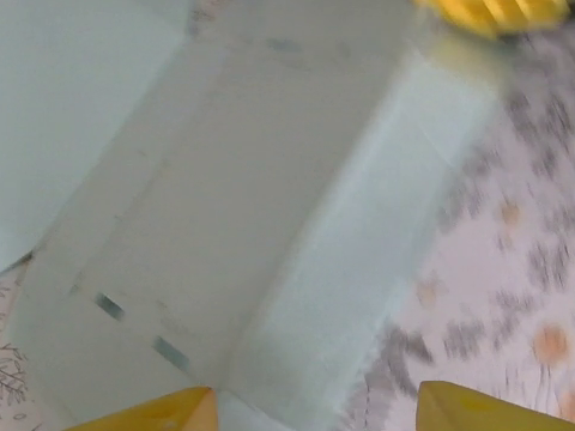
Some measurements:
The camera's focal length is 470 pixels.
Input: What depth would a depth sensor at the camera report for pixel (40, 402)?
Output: about 22.7 cm
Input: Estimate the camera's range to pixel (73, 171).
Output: about 25.8 cm
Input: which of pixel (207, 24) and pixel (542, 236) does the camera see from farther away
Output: pixel (207, 24)
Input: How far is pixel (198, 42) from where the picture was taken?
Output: about 27.6 cm
